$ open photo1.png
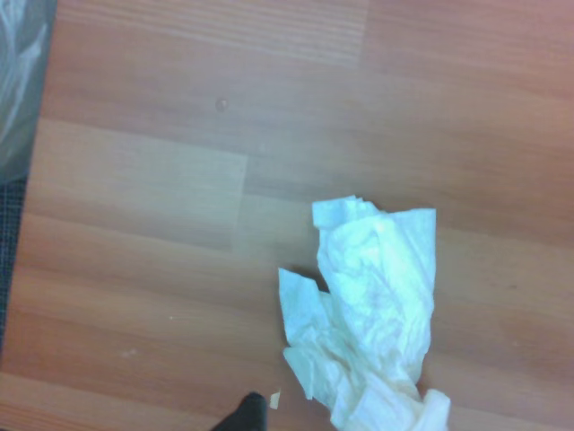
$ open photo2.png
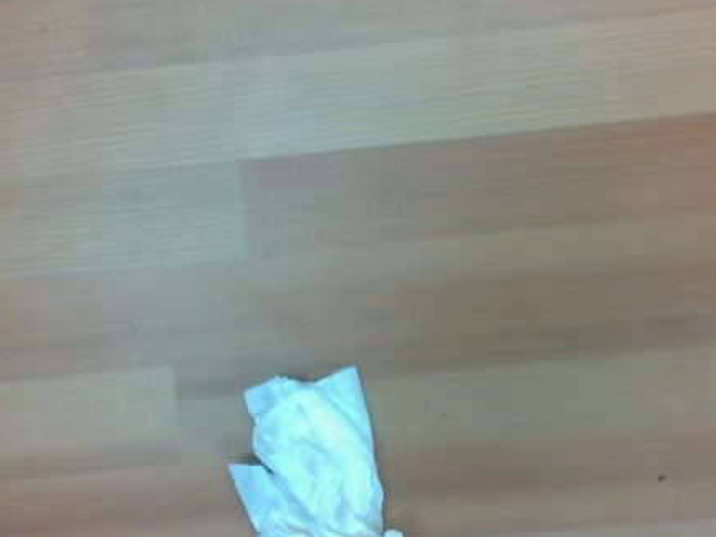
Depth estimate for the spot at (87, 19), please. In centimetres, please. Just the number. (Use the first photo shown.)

31.3

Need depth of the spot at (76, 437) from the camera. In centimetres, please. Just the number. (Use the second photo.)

49.6

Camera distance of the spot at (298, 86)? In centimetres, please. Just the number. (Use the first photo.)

30.6

